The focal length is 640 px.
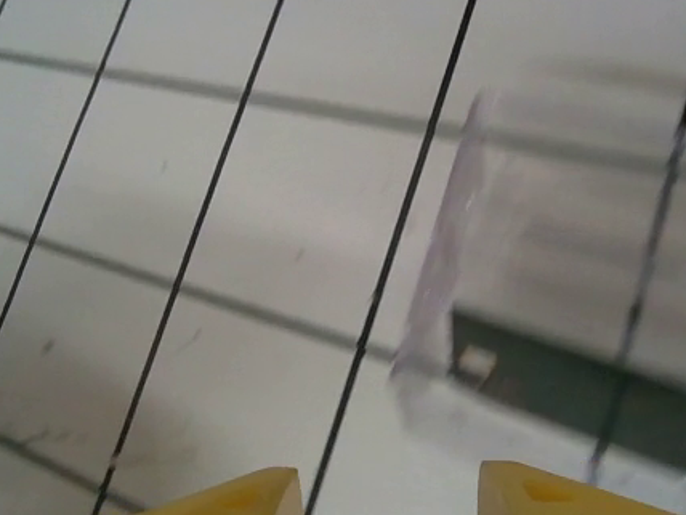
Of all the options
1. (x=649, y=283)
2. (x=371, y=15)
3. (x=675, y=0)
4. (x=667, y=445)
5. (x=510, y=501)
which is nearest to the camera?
(x=510, y=501)

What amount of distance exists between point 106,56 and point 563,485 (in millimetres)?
357

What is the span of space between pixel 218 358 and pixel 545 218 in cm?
15.6

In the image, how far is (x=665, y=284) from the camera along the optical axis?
0.746 ft

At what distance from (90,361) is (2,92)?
7.22 inches

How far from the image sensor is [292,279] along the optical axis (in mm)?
286

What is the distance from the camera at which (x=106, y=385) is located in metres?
0.309

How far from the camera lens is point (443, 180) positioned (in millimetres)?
270

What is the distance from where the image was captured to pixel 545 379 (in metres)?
0.203

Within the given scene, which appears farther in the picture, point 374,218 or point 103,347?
point 103,347

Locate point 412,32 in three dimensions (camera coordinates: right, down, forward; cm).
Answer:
(3.3, -10.4, 29.3)

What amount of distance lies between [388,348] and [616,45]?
0.157 metres

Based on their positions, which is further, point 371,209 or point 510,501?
point 371,209

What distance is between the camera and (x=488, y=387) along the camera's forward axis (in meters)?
0.232

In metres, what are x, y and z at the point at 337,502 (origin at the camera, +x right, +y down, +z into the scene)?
(-0.002, 0.099, 0.254)

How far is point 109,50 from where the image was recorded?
0.363m

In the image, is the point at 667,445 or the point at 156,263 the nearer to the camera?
the point at 667,445

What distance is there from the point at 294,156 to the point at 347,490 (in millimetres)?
151

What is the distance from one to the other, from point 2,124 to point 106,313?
14.7 centimetres

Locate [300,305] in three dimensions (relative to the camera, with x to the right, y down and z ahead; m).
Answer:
(-0.018, 0.021, 0.281)

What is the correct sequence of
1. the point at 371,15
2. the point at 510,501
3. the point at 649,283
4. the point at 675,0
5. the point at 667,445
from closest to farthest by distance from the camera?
the point at 510,501 < the point at 667,445 < the point at 649,283 < the point at 675,0 < the point at 371,15

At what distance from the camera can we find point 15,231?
356 millimetres

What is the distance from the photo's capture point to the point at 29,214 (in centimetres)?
35.5
